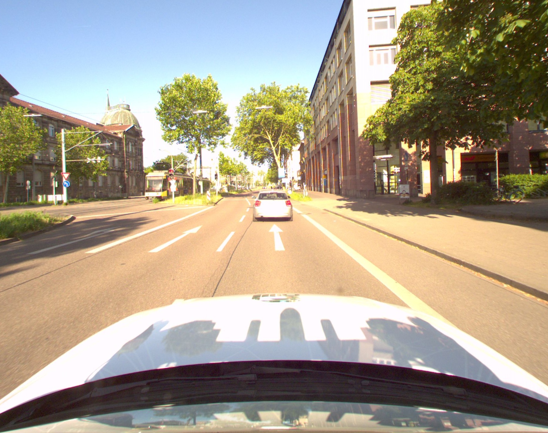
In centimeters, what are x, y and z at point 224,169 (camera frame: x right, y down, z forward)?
(-1003, -943, 5761)

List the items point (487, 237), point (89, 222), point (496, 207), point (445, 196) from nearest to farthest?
point (487, 237) → point (496, 207) → point (89, 222) → point (445, 196)

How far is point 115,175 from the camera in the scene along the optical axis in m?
72.7

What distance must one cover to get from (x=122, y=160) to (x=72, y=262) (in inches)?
3104

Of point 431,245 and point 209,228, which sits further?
point 209,228

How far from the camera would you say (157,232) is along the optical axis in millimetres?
10180

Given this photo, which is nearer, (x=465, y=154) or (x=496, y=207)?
(x=496, y=207)

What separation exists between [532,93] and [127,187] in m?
82.7

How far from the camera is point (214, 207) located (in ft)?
71.1

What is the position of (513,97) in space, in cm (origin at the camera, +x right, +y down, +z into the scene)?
(734, -361, 861)

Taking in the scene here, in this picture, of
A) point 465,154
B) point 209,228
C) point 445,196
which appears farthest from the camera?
point 465,154

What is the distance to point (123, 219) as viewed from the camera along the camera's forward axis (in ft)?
47.4

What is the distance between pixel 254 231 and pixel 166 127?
86.2ft

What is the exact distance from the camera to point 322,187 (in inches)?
1935

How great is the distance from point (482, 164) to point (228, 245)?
1314 inches

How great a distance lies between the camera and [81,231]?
420 inches

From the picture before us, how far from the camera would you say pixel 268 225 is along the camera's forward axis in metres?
11.6

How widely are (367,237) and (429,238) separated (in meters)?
1.57

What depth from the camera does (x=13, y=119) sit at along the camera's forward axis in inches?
1386

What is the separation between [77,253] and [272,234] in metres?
5.11

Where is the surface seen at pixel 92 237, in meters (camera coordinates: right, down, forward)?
(-5.79, 0.63, 9.36)

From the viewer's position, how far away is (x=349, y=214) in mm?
14432

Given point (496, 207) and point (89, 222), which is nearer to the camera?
point (496, 207)
